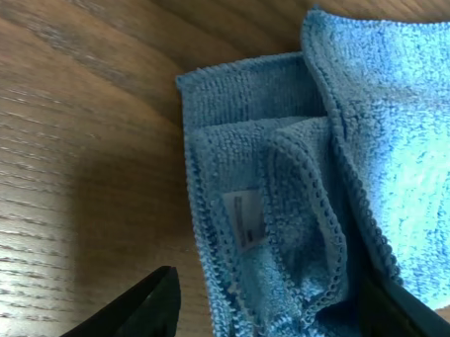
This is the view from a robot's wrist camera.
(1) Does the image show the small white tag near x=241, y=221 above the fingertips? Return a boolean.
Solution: True.
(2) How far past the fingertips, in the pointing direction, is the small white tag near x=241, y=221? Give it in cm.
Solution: Roughly 1.1 cm.
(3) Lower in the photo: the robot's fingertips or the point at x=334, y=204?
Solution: The robot's fingertips.
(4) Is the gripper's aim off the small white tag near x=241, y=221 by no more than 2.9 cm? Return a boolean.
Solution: True
